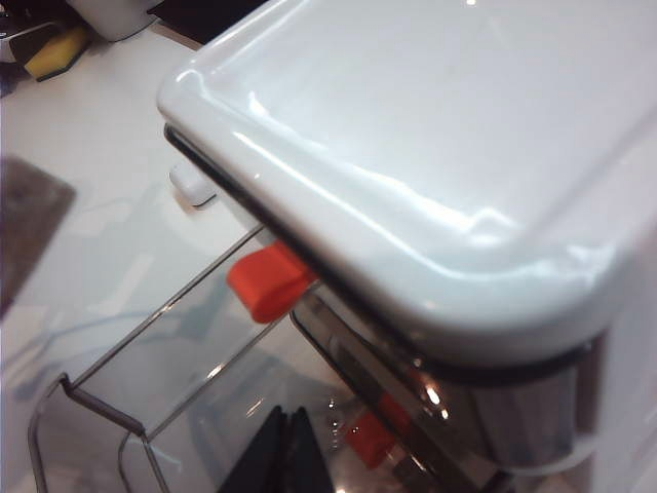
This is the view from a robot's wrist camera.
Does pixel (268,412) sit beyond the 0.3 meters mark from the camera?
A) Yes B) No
B
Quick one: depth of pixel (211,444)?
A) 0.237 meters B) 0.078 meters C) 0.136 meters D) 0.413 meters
A
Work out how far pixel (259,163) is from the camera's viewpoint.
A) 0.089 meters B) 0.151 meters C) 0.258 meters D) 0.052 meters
A
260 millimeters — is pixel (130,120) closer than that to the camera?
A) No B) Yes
A
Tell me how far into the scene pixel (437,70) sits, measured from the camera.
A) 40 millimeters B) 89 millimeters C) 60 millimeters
B
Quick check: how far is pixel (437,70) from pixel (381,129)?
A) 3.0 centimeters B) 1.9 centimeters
B
